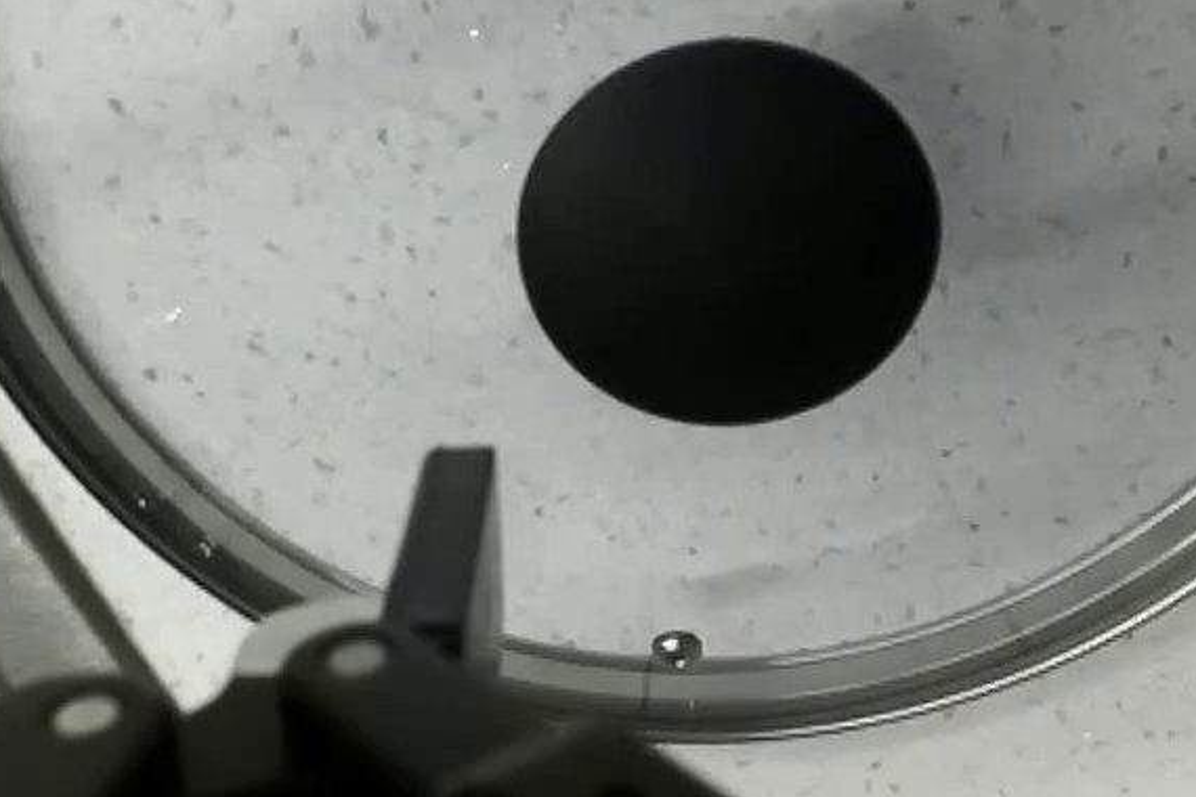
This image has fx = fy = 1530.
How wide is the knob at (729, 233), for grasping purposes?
5.8 cm
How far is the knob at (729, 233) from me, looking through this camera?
20.9 cm
